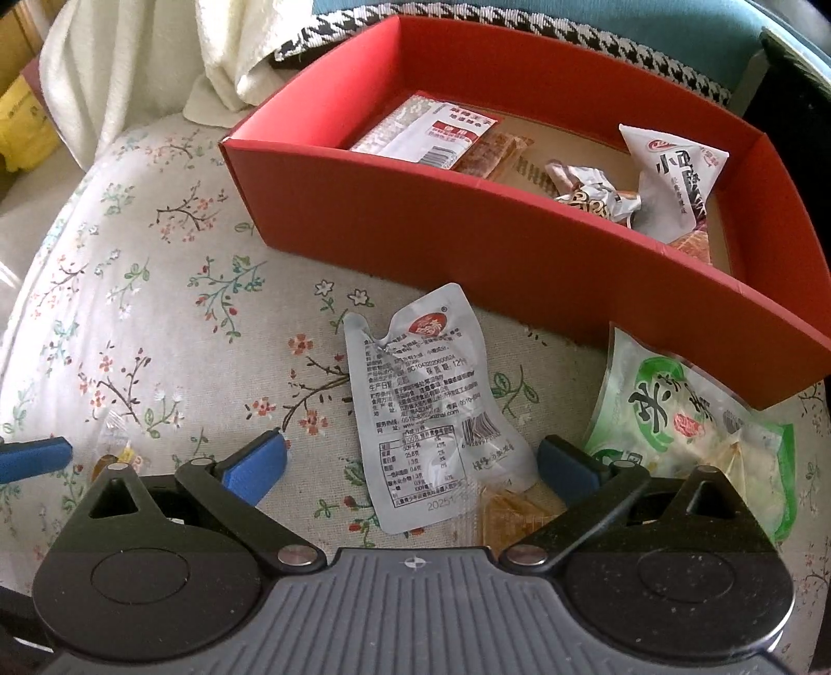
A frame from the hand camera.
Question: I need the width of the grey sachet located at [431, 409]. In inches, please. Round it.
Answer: Close to 2 in.

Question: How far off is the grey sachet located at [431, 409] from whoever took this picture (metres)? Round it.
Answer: Looks like 0.14 m.

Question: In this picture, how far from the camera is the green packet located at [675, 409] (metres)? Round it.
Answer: Somewhere near 0.12 m.

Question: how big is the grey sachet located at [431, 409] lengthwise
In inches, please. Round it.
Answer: Around 3 in, longest side.

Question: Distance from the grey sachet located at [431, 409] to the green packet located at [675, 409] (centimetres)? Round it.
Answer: Around 9 cm.

